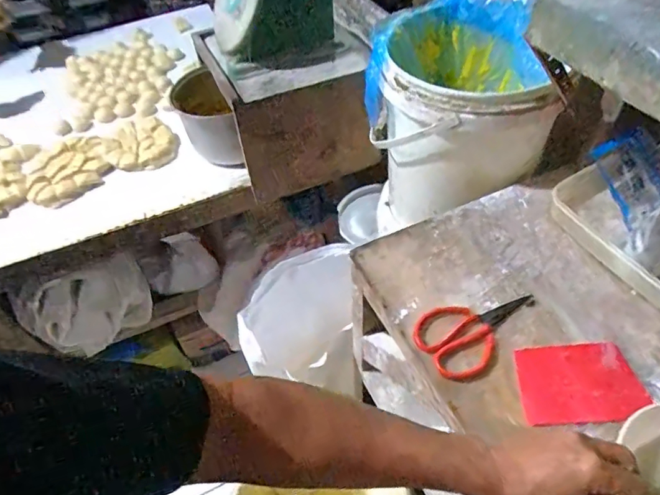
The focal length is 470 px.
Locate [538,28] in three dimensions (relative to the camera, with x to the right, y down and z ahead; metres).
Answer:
(0.242, -0.255, 0.553)

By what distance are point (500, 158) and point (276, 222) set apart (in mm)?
718

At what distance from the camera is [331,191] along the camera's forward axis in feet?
4.014

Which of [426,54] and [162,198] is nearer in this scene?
[426,54]

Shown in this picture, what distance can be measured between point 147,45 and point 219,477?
1485 mm

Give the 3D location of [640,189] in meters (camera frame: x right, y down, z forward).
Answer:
(0.470, -0.087, 0.722)

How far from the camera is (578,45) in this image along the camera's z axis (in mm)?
514

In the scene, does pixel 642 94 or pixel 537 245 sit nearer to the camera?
pixel 642 94

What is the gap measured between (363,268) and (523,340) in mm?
240

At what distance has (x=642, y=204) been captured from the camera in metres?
0.725

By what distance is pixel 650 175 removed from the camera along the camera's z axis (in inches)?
27.80

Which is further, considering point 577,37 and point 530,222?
point 530,222

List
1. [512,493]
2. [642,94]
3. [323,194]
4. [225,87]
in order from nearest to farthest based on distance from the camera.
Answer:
1. [512,493]
2. [642,94]
3. [225,87]
4. [323,194]

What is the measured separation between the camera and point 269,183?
1.111m

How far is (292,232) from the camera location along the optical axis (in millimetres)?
1393

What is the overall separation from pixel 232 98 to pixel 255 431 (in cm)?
72.6

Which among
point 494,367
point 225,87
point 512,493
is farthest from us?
point 225,87

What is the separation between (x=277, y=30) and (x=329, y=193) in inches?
17.13

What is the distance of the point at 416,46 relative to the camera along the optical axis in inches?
34.79

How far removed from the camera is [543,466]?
1.332 feet

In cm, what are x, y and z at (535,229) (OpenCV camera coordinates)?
(32.3, -2.9, 74.7)

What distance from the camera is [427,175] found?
873 mm

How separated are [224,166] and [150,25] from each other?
0.715 metres
